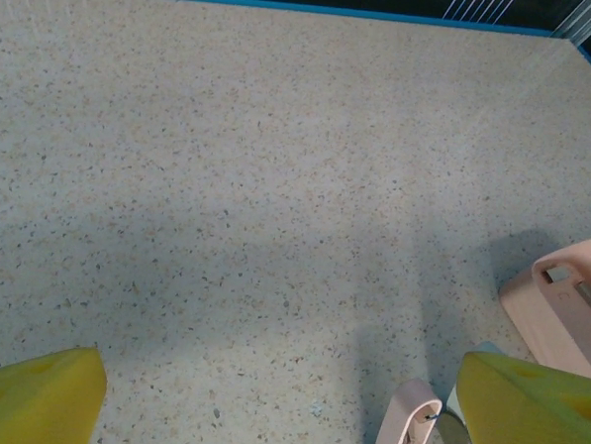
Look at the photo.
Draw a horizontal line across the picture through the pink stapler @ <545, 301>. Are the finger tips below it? yes
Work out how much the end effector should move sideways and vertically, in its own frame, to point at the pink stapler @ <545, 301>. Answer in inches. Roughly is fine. right by 8 / down by 4
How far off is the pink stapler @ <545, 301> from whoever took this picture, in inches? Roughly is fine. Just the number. 11
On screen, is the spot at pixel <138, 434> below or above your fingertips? below
